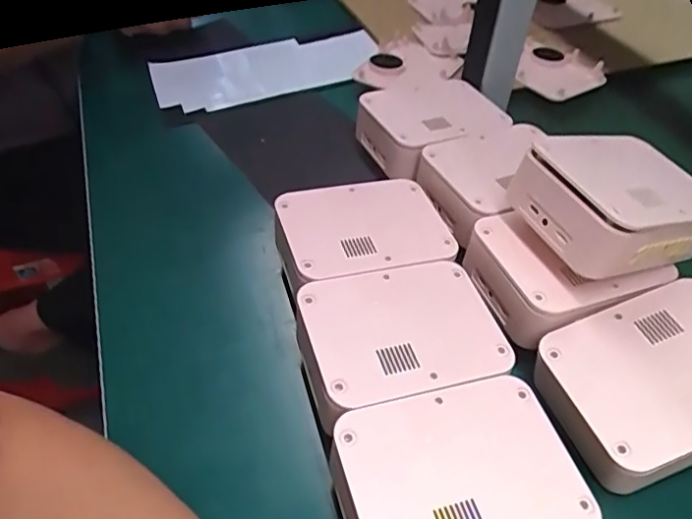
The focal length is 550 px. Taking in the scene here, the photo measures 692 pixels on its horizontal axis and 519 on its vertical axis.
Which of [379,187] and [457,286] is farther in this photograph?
[379,187]

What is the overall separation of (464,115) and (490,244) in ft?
0.547

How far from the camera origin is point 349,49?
737mm

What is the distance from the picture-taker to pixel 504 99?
22.97 inches

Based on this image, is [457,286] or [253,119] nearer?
[457,286]

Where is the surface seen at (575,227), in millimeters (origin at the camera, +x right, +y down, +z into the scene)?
(148, -21, 355)

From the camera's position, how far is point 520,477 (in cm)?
30.0

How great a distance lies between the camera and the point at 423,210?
0.445 m

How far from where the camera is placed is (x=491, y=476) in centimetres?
29.8

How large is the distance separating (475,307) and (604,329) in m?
0.083

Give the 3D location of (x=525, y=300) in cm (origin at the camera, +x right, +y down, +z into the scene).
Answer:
(12.0, 2.7, 36.9)

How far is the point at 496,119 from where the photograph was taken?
51.5cm

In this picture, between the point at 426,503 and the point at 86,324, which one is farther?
the point at 86,324

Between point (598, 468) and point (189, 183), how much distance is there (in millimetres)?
764

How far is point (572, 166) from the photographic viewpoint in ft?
1.201

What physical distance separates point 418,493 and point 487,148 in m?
0.312

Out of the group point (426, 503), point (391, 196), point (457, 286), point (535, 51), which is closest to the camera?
point (426, 503)

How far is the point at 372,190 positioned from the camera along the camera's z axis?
465 millimetres

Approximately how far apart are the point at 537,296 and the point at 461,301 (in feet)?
0.164

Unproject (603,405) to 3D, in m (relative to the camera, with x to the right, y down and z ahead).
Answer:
(0.155, 0.088, 0.332)

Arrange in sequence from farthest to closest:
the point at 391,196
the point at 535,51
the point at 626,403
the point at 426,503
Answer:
1. the point at 535,51
2. the point at 391,196
3. the point at 626,403
4. the point at 426,503

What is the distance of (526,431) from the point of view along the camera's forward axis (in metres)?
0.319

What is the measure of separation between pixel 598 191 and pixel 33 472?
0.361m
